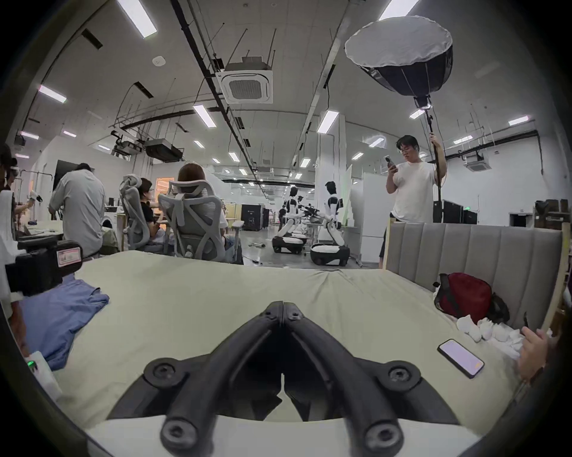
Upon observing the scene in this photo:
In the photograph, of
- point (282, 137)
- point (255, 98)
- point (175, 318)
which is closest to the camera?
point (175, 318)

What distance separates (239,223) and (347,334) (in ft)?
4.12

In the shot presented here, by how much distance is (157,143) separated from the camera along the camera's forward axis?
457.2 cm

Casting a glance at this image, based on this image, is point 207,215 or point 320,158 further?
point 320,158

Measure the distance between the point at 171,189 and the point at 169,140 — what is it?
742.8cm

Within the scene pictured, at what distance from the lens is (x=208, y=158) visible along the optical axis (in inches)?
285.89

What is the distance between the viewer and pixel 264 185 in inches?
313.48

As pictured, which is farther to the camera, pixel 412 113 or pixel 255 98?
pixel 412 113

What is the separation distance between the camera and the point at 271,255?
350.7cm

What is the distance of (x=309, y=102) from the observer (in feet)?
15.83

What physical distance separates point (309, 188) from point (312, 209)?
5.18 m

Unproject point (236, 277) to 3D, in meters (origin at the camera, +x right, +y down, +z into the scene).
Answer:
(-0.251, 0.248, 0.823)

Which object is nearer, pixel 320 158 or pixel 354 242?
pixel 354 242

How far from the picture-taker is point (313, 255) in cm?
297.8

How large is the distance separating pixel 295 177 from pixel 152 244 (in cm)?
732.0

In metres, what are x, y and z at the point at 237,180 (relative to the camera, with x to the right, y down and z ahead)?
(-2.319, -2.318, 7.757)

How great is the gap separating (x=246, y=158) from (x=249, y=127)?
56.82 inches

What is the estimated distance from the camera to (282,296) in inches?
25.34

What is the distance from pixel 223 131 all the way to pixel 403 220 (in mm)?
7542

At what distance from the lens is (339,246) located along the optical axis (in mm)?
2963

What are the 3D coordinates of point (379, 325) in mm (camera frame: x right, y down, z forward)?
(296, 306, 428)

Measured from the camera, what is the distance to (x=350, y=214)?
3.54 m

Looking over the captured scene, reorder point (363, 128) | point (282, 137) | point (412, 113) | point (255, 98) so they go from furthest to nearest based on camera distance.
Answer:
point (282, 137) → point (363, 128) → point (412, 113) → point (255, 98)
